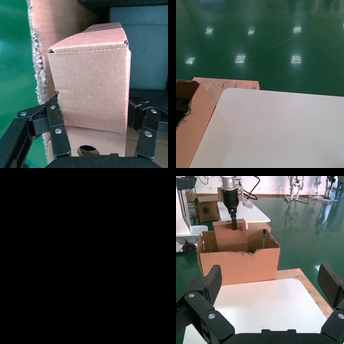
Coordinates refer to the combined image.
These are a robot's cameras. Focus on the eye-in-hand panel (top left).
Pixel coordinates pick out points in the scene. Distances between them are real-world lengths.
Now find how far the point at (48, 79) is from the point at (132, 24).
28.6 cm.

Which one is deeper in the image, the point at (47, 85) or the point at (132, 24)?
The point at (132, 24).

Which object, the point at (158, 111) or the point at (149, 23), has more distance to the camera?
The point at (149, 23).

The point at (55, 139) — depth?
9.1 cm.

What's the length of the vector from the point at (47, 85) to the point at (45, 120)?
11.4 cm.

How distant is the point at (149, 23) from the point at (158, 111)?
33.4 cm.

